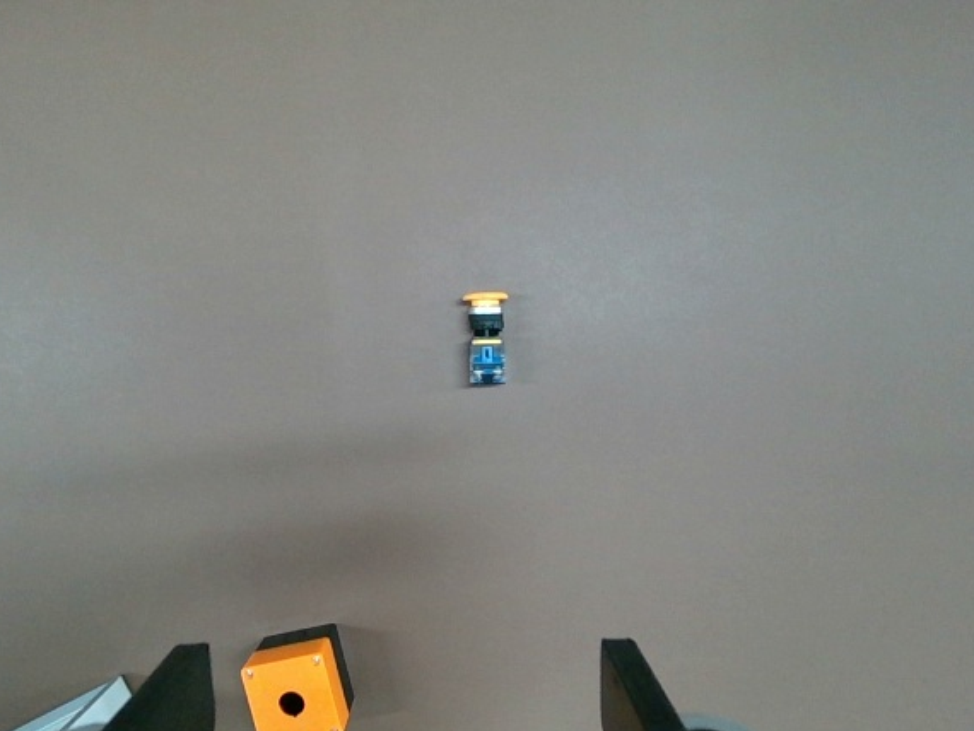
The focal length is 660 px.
> How far do I need to slide sideways to line up with the orange box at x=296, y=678?
Left: 115 millimeters
> how far ahead along the gripper direction is the orange box
371 millimeters
